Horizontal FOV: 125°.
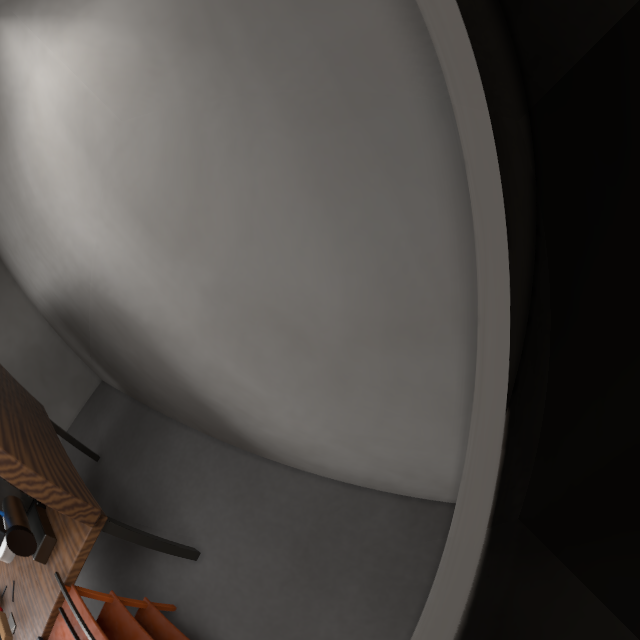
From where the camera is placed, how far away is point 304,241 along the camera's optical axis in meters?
0.399

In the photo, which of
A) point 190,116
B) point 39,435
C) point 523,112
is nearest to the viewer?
point 523,112

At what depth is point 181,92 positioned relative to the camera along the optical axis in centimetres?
27.7

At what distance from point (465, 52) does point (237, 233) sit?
458mm

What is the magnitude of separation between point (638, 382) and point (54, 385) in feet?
15.080

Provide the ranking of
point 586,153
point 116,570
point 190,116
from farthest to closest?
point 116,570, point 190,116, point 586,153

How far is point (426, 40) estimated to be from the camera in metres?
0.166

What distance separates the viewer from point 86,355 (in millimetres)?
2402

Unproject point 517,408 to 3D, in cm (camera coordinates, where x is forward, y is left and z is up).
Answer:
(49.1, -40.7, -18.2)

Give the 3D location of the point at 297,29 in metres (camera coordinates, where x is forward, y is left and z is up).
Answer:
(0.192, 0.023, 0.293)

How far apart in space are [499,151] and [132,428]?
3.220 metres

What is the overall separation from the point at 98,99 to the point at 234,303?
0.494 metres

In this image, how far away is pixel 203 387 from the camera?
1.094 metres

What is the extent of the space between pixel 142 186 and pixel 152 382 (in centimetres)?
142.1

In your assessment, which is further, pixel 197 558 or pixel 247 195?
pixel 197 558

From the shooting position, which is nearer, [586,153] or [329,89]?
[586,153]

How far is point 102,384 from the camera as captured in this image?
3.261 metres

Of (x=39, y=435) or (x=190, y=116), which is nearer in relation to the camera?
(x=190, y=116)

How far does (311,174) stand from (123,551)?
2.618 metres

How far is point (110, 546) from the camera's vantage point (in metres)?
1.396

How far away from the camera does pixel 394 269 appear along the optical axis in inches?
14.78

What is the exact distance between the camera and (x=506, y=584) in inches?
8.36

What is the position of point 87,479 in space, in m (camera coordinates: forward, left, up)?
(2.008, 2.367, -1.624)
